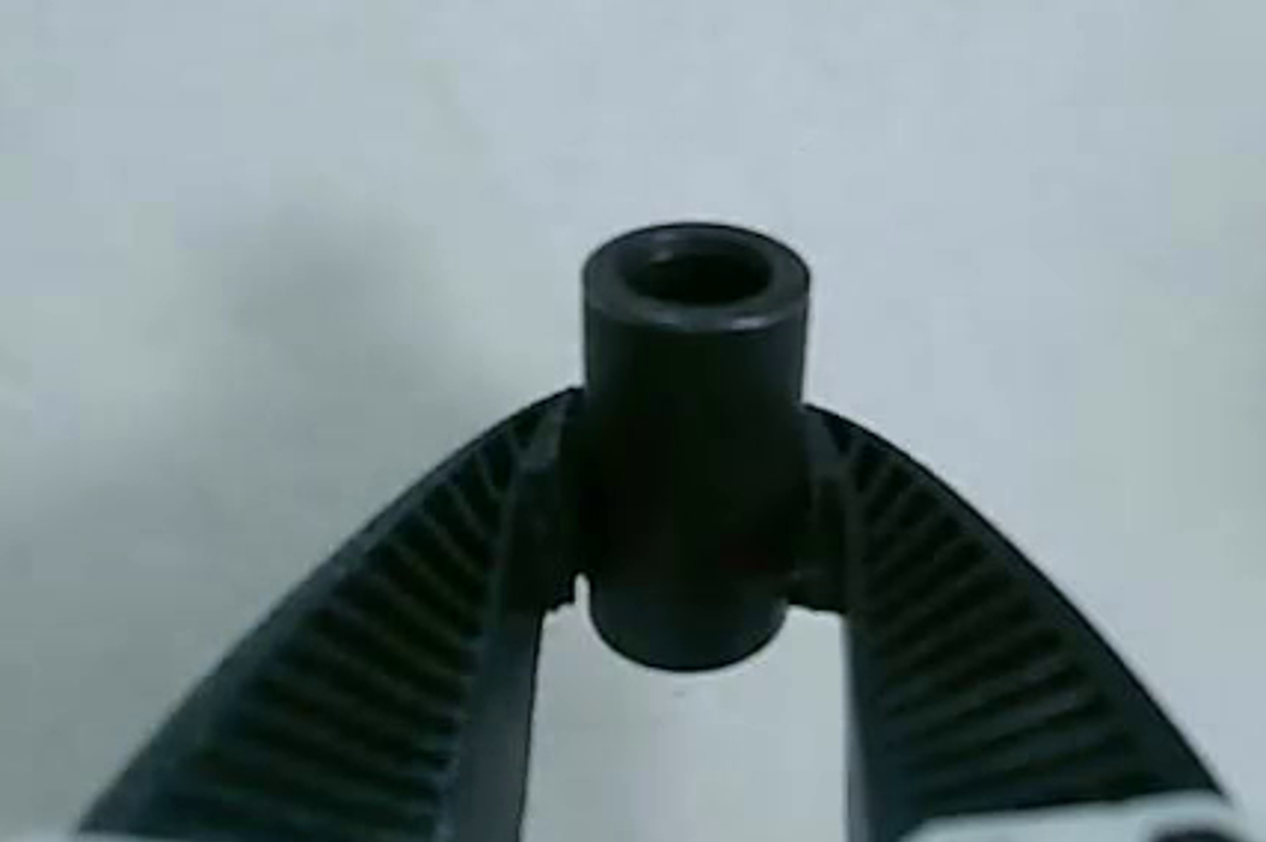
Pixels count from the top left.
(1) More than 0.01 m wide: is that true of the sleeve? Reply YES or NO.
Solution: YES
(2) Figure out the length of the sleeve.
Solution: 0.041 m
